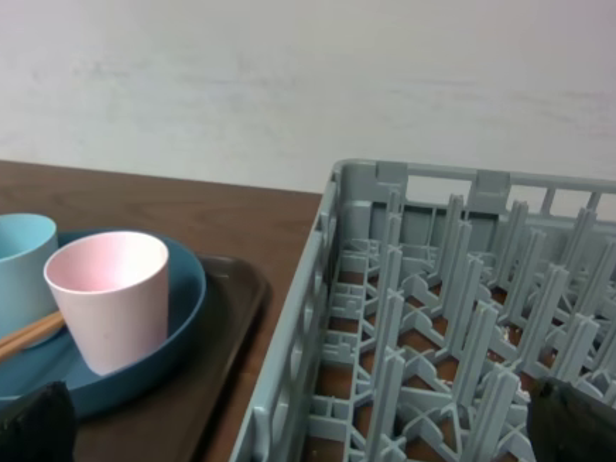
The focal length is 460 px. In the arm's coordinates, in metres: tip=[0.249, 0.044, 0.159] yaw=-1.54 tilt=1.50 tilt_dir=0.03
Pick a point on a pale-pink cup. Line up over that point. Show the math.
Pale-pink cup: at (105, 273)
Going straight down, the gripper lands: below the picture
Offset right in the picture ≈ -0.133 m
Offset up in the picture ≈ 0.210 m
Picture right, in the arm's axes = (cos(yaw), sin(yaw)) = (cos(-1.54), sin(-1.54)) = (0.031, -1.000)
Picture up, in the arm's axes = (-sin(yaw), cos(yaw)) = (1.000, 0.031)
Move = offset right · picture right + offset up · picture up = -0.133 · (0.031, -1.000) + 0.210 · (1.000, 0.031) = (0.206, 0.140) m
Goal = tip + move = (0.249, 0.044) + (0.206, 0.140) = (0.455, 0.184) m
Length of the move = √(0.206² + 0.140²) = 0.249 m
Lined up already (within 0.02 m)? 0.249 ≥ 0.02, so no
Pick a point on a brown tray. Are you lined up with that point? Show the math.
Brown tray: at (136, 442)
Going straight down, the gripper lands: below the picture
Offset right in the picture ≈ -0.097 m
Offset up in the picture ≈ 0.125 m
Picture right, in the arm's axes = (cos(yaw), sin(yaw)) = (cos(-1.54), sin(-1.54)) = (0.031, -1.000)
Picture up, in the arm's axes = (-sin(yaw), cos(yaw)) = (1.000, 0.031)
Move = offset right · picture right + offset up · picture up = -0.097 · (0.031, -1.000) + 0.125 · (1.000, 0.031) = (0.122, 0.101) m
Goal = tip + move = (0.249, 0.044) + (0.122, 0.101) = (0.371, 0.145) m
Length of the move = √(0.122² + 0.101²) = 0.158 m
Lined up (within 0.02 m)? 0.158 ≥ 0.02, so no
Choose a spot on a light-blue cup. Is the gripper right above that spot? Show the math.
Light-blue cup: at (20, 238)
Going straight down, the gripper lands: below the picture
Offset right in the picture ≈ -0.204 m
Offset up in the picture ≈ 0.236 m
Picture right, in the arm's axes = (cos(yaw), sin(yaw)) = (cos(-1.54), sin(-1.54)) = (0.031, -1.000)
Picture up, in the arm's axes = (-sin(yaw), cos(yaw)) = (1.000, 0.031)
Move = offset right · picture right + offset up · picture up = -0.204 · (0.031, -1.000) + 0.236 · (1.000, 0.031) = (0.230, 0.211) m
Goal = tip + move = (0.249, 0.044) + (0.230, 0.211) = (0.479, 0.255) m
Length of the move = √(0.230² + 0.211²) = 0.312 m
Lined up (within 0.02 m)? 0.312 ≥ 0.02, so no
